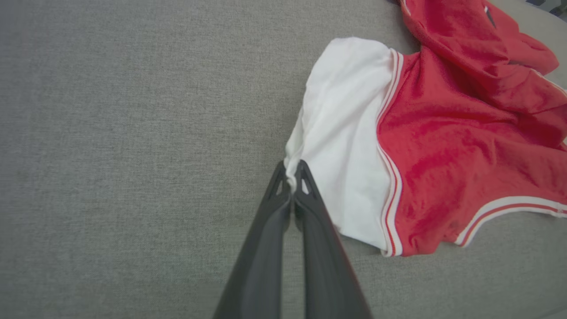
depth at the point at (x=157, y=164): 15.1 centimetres.
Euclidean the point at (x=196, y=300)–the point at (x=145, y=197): 7.5 centimetres.
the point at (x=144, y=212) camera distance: 14.2 centimetres.
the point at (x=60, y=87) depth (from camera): 15.3 centimetres.
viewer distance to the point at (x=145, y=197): 14.4 centimetres.
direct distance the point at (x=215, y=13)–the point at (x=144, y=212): 18.1 centimetres.
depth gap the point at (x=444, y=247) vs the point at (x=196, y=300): 3.9 centimetres.
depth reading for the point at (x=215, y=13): 19.8 centimetres.
